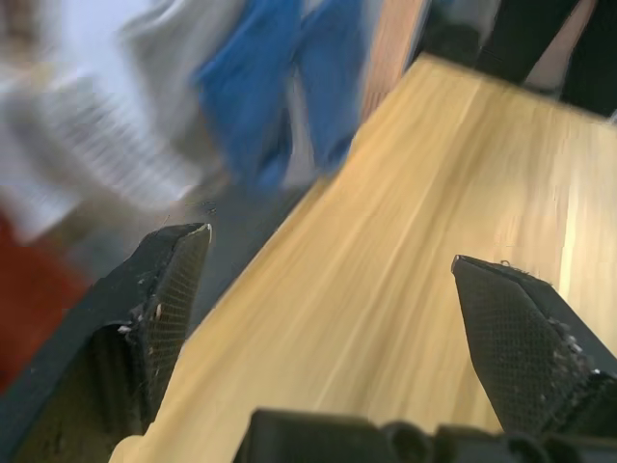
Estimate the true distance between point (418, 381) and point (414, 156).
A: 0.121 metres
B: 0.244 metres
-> B
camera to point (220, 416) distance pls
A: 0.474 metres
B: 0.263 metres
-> B
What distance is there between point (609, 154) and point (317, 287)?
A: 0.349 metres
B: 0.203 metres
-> A
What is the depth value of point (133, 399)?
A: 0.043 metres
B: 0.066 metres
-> B
